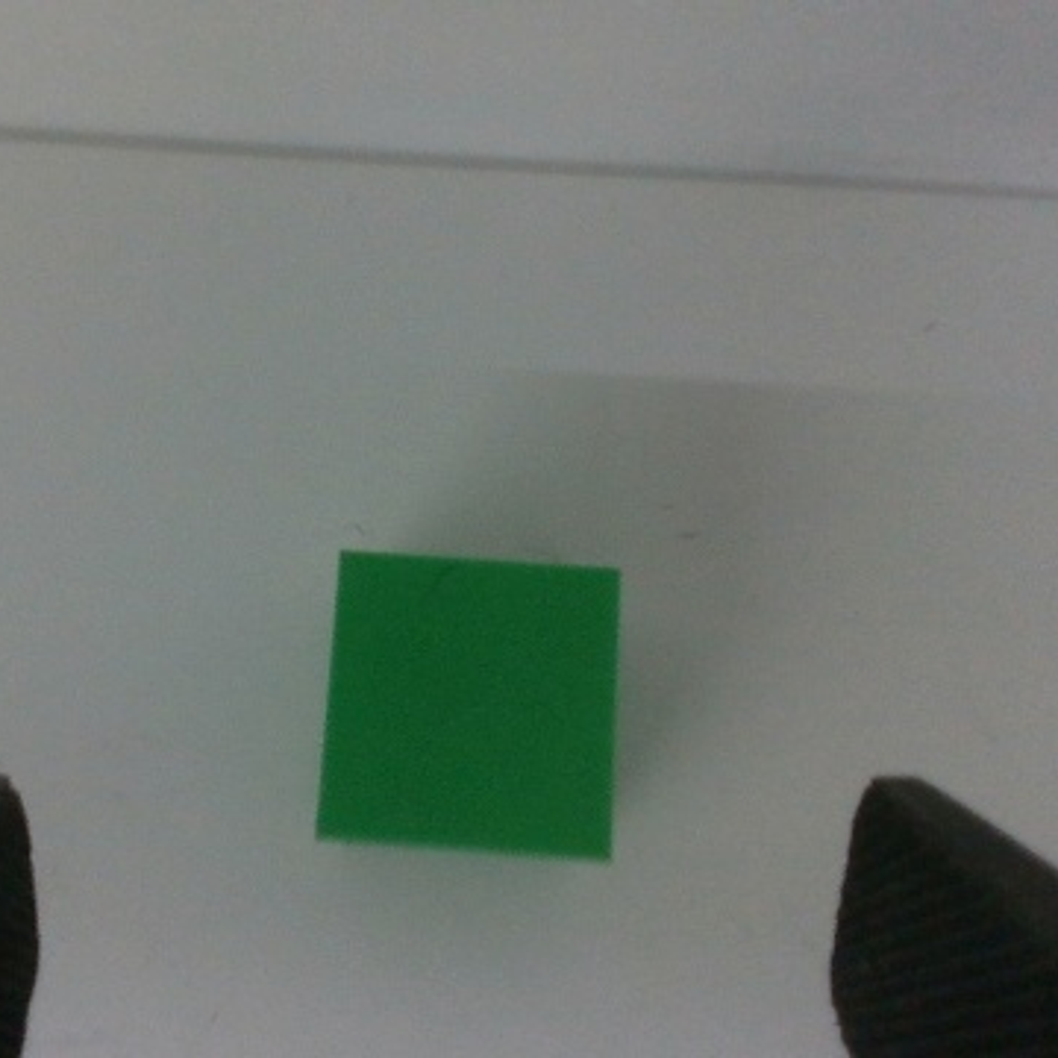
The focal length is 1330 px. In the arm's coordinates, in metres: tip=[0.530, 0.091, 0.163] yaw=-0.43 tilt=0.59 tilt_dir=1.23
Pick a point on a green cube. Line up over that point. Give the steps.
Green cube: at (468, 739)
Going straight down, the gripper lands at: (439, 861)
Offset right in the image ~ 0.006 m
Offset up in the image ~ 0.021 m
Image right, in the arm's axes = (cos(yaw), sin(yaw)) = (cos(-0.43), sin(-0.43)) = (0.909, -0.417)
Image up, in the arm's axes = (-sin(yaw), cos(yaw)) = (0.417, 0.909)
Move = offset right * image right + offset up * image up = 0.006 * (0.909, -0.417) + 0.021 * (0.417, 0.909) = (0.014, 0.017) m
Goal = tip + move = (0.530, 0.091) + (0.014, 0.017) = (0.544, 0.108) m
Distance to move = sqrt(0.014**2 + 0.017**2) = 0.022 m
Lined up already (within 0.02 m)? 0.022 >= 0.02, so no
